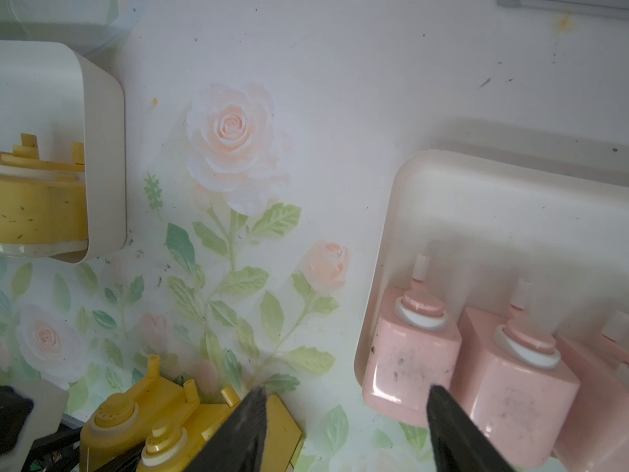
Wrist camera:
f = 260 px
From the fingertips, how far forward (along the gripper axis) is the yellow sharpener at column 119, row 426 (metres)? 0.081 metres.
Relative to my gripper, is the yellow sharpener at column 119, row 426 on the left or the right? Left.
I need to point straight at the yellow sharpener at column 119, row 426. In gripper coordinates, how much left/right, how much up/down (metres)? Left: 0.207 metres / down: 0.154 metres.
